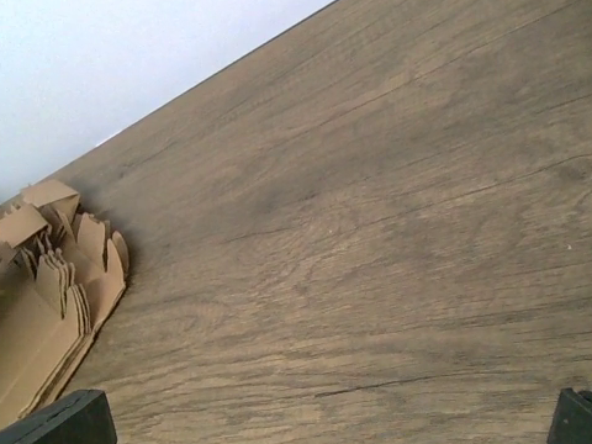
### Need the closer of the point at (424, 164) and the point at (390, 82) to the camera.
the point at (424, 164)

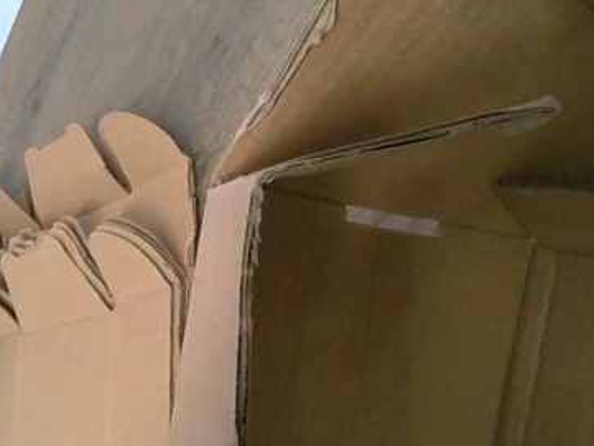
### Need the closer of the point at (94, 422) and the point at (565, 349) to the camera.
the point at (565, 349)

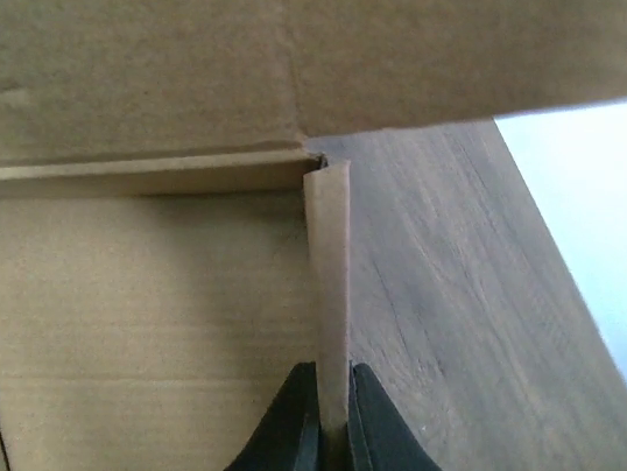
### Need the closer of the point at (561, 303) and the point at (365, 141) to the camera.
the point at (365, 141)

